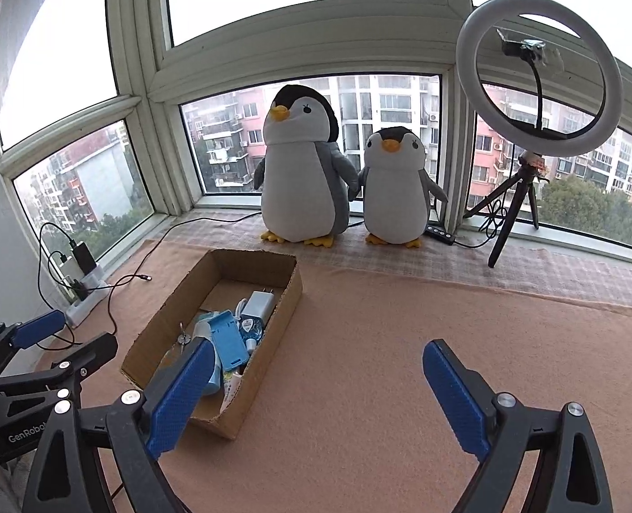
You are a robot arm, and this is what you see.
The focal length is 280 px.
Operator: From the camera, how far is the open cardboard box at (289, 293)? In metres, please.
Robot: 0.363 m
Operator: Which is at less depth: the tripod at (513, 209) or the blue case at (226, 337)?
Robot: The blue case
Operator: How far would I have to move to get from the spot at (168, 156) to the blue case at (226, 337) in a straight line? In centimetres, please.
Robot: 56.8 cm
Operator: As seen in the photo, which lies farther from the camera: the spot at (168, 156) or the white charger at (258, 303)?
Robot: The spot at (168, 156)
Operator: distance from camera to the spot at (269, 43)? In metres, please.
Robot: 0.392 m
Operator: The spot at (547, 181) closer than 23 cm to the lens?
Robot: No
